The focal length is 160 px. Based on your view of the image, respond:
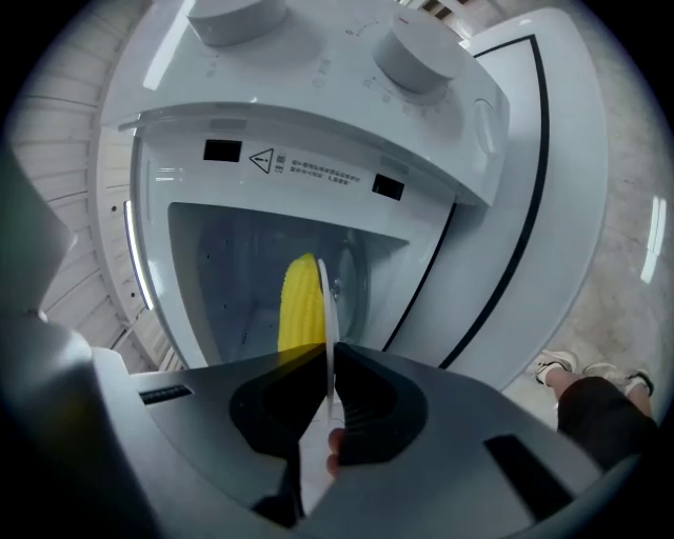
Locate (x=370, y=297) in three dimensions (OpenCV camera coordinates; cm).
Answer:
(4.0, 3.6, 19.0)

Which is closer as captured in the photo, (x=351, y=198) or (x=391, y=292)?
(x=351, y=198)

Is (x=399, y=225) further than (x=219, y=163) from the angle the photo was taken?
Yes

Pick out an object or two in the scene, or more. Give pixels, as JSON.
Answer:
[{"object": "thin white plate", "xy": [329, 315]}, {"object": "white microwave", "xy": [347, 138]}, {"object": "yellow corn cob", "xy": [299, 304]}]

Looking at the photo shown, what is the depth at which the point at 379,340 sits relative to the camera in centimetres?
19.3

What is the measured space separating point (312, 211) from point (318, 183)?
19 millimetres

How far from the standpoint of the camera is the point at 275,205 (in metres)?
0.098

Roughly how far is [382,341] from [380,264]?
0.103 m

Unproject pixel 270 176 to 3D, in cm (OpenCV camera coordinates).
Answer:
(-4.0, -5.5, 8.4)

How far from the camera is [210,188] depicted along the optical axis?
0.080 meters

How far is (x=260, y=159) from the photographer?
0.079m

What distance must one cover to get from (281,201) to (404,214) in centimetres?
9.3

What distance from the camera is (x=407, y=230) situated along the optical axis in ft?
0.415

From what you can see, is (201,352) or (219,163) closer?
(219,163)

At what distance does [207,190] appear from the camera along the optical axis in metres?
0.081

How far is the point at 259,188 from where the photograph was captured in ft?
0.288

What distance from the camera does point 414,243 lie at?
13.7cm

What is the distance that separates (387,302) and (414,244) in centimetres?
7.4
